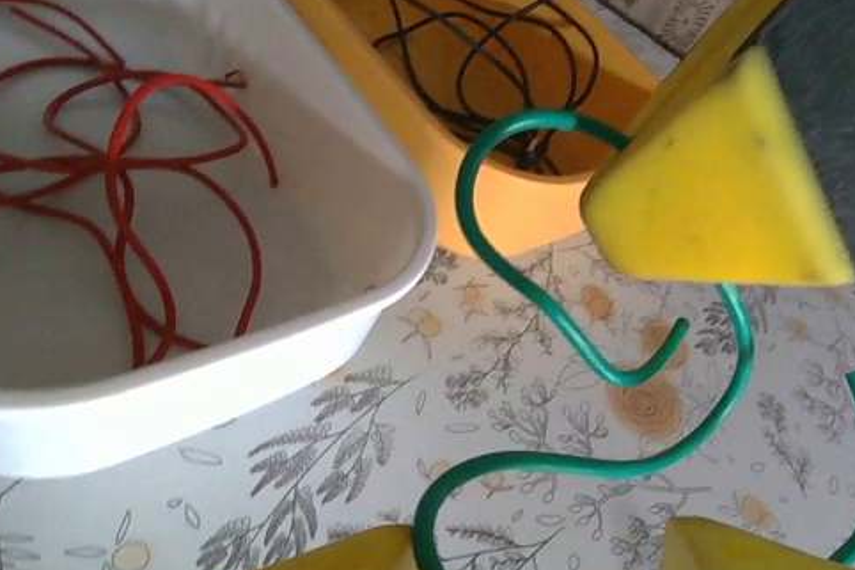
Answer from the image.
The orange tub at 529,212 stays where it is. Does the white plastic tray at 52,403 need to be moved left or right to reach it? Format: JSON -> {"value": "right"}
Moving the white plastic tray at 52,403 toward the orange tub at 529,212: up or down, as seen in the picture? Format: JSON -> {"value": "up"}
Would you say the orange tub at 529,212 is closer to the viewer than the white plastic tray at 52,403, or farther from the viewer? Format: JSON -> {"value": "farther"}
